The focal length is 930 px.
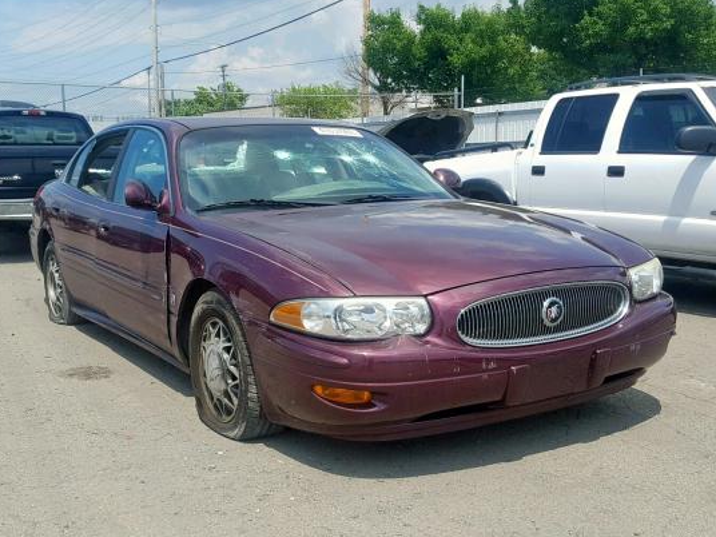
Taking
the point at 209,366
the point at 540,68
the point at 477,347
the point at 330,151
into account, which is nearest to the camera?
the point at 477,347

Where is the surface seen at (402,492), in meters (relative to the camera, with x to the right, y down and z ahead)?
(0.18, 0.92, 3.85)

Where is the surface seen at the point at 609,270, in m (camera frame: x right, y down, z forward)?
(1.17, 0.01, 4.35)

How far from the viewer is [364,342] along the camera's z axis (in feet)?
12.4

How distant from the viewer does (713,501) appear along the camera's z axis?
3745 millimetres

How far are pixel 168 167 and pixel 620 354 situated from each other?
8.67 feet

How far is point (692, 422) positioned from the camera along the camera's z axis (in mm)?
4696

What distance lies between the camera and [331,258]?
13.2 ft

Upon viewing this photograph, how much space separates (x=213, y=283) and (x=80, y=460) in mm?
1033

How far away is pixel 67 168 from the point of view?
7292mm

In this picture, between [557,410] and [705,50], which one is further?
[705,50]

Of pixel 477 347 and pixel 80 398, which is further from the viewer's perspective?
pixel 80 398

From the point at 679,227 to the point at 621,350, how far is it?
11.6 ft

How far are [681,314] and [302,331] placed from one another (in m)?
4.64

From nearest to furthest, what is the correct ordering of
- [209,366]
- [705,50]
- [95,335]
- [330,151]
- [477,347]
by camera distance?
1. [477,347]
2. [209,366]
3. [330,151]
4. [95,335]
5. [705,50]

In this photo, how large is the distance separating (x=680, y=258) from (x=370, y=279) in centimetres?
449

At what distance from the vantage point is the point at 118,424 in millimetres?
4874

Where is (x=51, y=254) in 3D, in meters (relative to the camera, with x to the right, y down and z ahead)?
(-2.43, -0.11, 7.32)

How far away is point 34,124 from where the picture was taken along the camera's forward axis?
1193 cm

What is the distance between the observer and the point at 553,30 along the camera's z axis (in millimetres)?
31096

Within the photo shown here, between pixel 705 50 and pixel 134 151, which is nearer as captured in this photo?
pixel 134 151

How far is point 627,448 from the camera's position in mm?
4317

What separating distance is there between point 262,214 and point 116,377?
1699 millimetres
